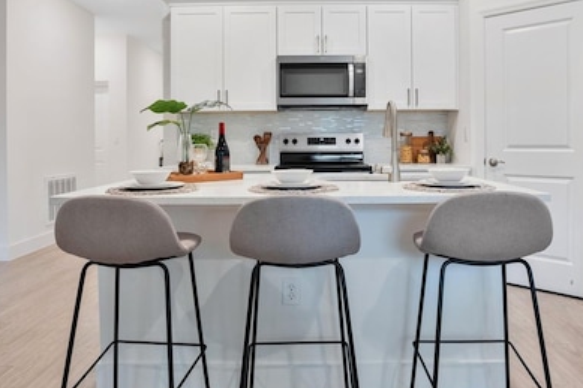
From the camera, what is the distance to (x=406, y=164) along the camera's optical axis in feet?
13.3

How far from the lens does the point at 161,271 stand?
210cm

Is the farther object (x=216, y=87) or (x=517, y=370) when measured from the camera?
(x=216, y=87)

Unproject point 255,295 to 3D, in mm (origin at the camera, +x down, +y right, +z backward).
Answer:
(379, -133, -1921)

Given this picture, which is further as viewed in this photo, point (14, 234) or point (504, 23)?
point (14, 234)

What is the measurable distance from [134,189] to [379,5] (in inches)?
113

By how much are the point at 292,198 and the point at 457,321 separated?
0.98 metres

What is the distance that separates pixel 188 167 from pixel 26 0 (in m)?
3.45

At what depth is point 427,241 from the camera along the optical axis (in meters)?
1.62

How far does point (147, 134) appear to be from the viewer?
8164 millimetres

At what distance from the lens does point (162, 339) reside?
213cm

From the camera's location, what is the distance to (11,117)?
14.7 feet

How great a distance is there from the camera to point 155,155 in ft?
28.1

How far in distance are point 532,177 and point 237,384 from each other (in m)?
2.47

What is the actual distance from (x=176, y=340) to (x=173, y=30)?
285 cm

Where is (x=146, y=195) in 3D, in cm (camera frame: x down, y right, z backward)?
(0, -53, -186)

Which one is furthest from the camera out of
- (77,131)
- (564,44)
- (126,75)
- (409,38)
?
(126,75)

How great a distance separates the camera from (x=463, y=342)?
1885mm

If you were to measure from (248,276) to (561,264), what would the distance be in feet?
7.74

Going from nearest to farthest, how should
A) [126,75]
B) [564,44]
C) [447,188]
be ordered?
[447,188]
[564,44]
[126,75]

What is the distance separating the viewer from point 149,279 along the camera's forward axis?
2111 millimetres

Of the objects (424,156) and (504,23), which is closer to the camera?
(504,23)

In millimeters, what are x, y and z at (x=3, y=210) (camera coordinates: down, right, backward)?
(128, -2534, -4514)
